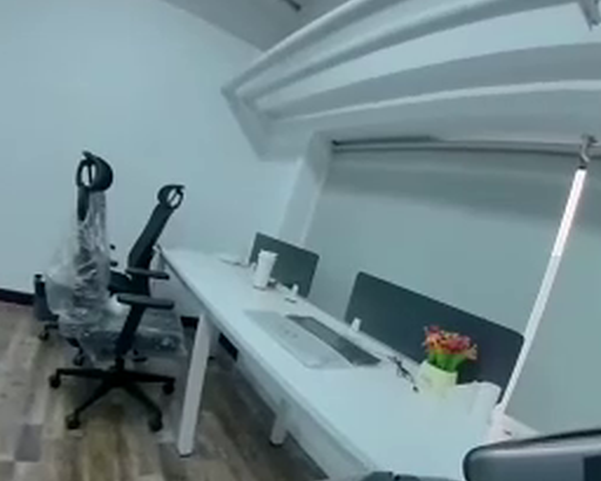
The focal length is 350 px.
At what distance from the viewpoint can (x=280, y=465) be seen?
1.503 meters

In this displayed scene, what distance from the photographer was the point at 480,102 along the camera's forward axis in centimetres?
136.9

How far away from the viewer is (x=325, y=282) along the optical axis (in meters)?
2.257

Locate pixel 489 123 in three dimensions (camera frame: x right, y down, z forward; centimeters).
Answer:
(78.2, -53.6, 137.7)

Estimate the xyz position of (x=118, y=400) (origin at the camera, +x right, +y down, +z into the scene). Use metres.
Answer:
(-0.985, 0.786, 1.718)

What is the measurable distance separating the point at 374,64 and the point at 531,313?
1553mm

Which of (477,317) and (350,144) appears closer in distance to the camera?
(477,317)

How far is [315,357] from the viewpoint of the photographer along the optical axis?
93.3 cm

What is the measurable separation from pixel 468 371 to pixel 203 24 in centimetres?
314.7

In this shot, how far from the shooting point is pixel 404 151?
1974mm

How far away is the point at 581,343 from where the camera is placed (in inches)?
35.96

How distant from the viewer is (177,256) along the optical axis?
214.9 cm

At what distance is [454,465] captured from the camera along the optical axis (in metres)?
0.525

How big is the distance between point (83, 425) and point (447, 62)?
89.71 inches

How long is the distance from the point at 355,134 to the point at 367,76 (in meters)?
0.427

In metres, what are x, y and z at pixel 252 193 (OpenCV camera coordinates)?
(-0.425, -0.414, 3.227)

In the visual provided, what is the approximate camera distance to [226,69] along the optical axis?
2.966 metres

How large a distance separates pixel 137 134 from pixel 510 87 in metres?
2.514

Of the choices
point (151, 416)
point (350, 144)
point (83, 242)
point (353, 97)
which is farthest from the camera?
point (350, 144)

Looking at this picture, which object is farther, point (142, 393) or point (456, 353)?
point (142, 393)

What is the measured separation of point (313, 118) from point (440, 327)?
1954mm

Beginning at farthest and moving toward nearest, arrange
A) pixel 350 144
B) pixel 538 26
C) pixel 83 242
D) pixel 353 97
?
pixel 350 144 → pixel 353 97 → pixel 83 242 → pixel 538 26

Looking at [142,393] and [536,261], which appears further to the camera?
[142,393]
